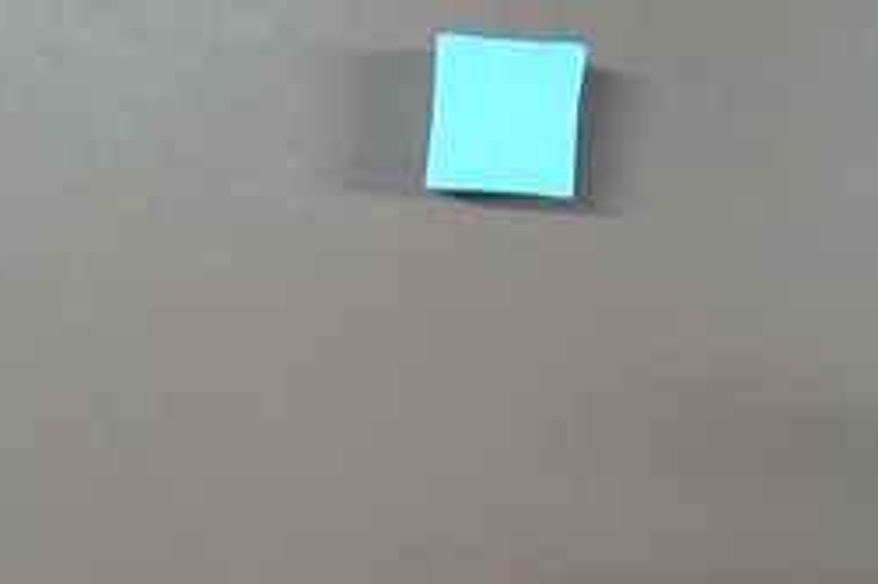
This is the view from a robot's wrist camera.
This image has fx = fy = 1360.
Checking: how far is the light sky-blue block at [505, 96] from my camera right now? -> 53.0 centimetres.
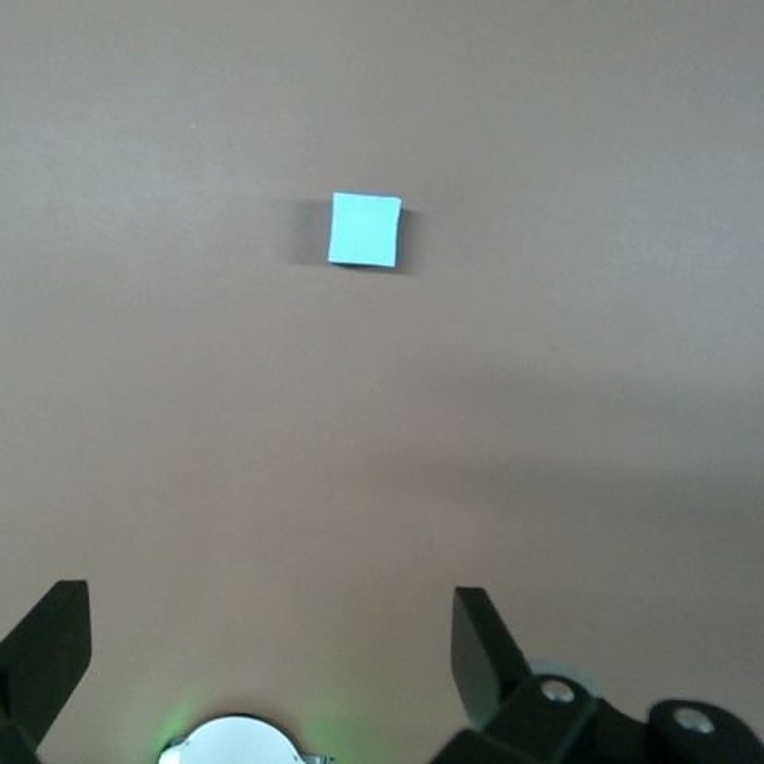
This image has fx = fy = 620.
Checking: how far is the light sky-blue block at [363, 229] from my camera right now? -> 54.2 centimetres.
